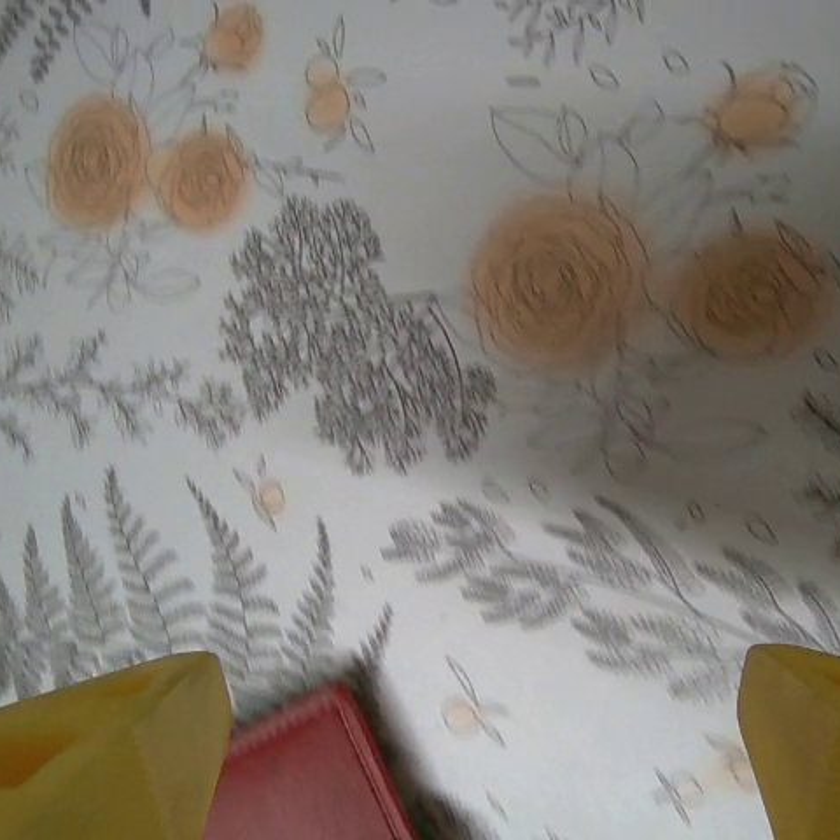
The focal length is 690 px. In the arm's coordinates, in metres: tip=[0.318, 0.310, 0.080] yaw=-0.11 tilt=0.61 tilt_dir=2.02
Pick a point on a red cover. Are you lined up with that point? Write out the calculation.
Red cover: pixel (305, 777)
Spot straight below the gripper: (579, 594)
Error right in the picture ≈ -0.071 m
Error up in the picture ≈ -0.049 m
Picture right, in the arm's axes = (cos(yaw), sin(yaw)) = (cos(-0.11), sin(-0.11)) = (0.994, -0.110)
Picture up, in the arm's axes = (-sin(yaw), cos(yaw)) = (0.110, 0.994)
Move = error right × picture right + error up × picture up = -0.071 × (0.994, -0.110) + (-0.049) × (0.110, 0.994) = (-0.076, -0.041) m
Target = tip + move = (0.318, 0.310) + (-0.076, -0.041) = (0.242, 0.269) m
Length of the move = √((-0.076)² + (-0.041)²) = 0.086 m
Lined up (within 0.02 m)? 0.086 ≥ 0.02, so no
